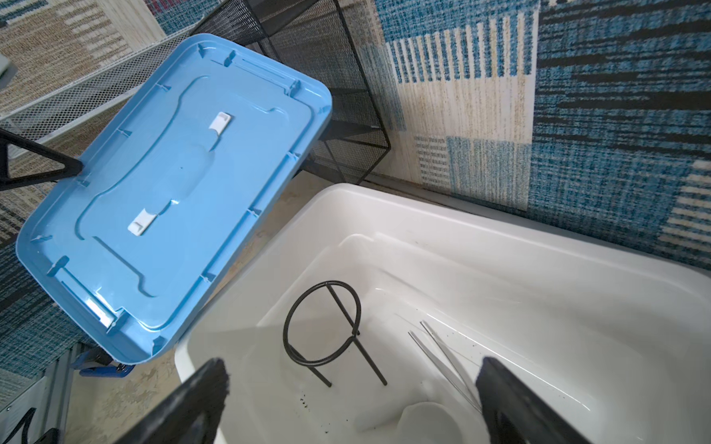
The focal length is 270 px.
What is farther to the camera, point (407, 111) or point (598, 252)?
point (407, 111)

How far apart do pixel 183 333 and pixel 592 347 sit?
13.24 inches

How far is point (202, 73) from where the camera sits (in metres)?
0.333

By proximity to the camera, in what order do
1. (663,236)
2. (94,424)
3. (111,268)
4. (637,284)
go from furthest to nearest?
(94,424) → (663,236) → (111,268) → (637,284)

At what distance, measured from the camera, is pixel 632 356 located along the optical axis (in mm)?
176

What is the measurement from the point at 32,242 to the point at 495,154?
23.65 inches

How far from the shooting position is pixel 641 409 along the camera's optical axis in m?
0.181

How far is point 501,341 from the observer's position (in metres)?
0.291

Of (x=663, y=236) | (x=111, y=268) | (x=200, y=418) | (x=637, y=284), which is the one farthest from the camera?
(x=663, y=236)

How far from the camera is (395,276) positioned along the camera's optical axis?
362mm

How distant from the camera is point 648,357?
166mm

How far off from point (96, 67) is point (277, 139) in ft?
1.783

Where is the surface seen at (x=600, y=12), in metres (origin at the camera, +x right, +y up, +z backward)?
(0.220, 0.176, -0.245)

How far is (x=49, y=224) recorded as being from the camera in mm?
312

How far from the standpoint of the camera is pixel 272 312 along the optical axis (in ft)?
1.008

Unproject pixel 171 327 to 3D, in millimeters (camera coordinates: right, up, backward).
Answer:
(-165, -89, -241)

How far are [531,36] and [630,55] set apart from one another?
0.087 m

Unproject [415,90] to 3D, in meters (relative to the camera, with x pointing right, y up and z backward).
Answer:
(0.098, 0.200, -0.442)

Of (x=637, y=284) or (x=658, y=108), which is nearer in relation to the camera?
(x=637, y=284)

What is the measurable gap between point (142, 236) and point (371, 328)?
0.290m

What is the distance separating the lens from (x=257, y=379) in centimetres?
29.6

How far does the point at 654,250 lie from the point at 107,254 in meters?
0.624

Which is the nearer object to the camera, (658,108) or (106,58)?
(658,108)
